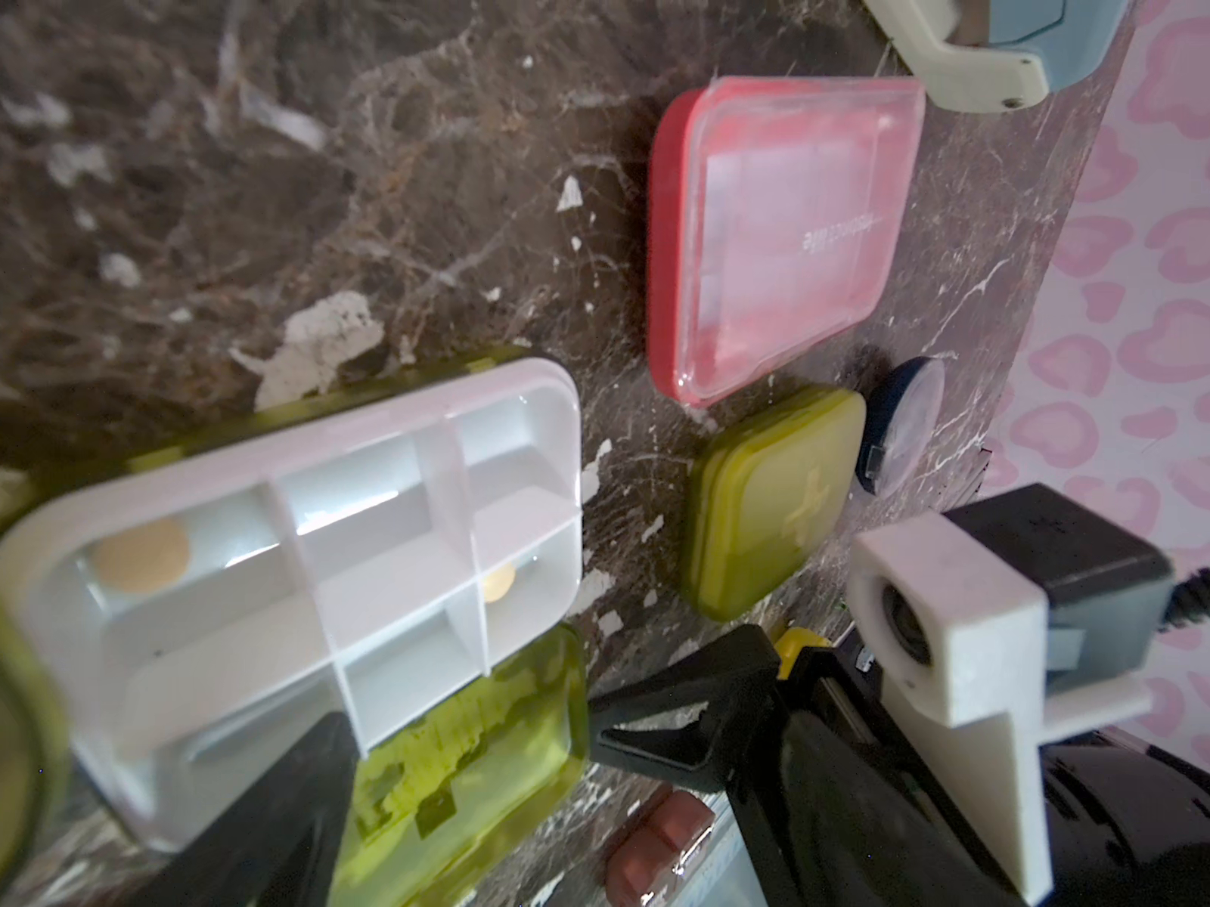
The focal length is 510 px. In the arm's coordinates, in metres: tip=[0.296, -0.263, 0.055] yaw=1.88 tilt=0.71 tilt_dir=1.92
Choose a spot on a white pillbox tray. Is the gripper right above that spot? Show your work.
White pillbox tray: pixel (298, 565)
Spot straight below the gripper: (488, 651)
Gap right in the image: about -0.030 m
Gap up in the image: about 0.033 m
Image right, in the arm's axes = (cos(yaw), sin(yaw)) = (cos(1.88), sin(1.88)) = (-0.304, 0.953)
Image up, in the arm's axes = (-sin(yaw), cos(yaw)) = (-0.953, -0.304)
Move = gap right * image right + gap up * image up = -0.030 * (-0.304, 0.953) + 0.033 * (-0.953, -0.304) = (-0.022, -0.039) m
Goal = tip + move = (0.296, -0.263) + (-0.022, -0.039) = (0.274, -0.302) m
Length of the move = sqrt((-0.022)^2 + (-0.039)^2) = 0.045 m
Lined up (within 0.02 m)? 0.045 >= 0.02, so no
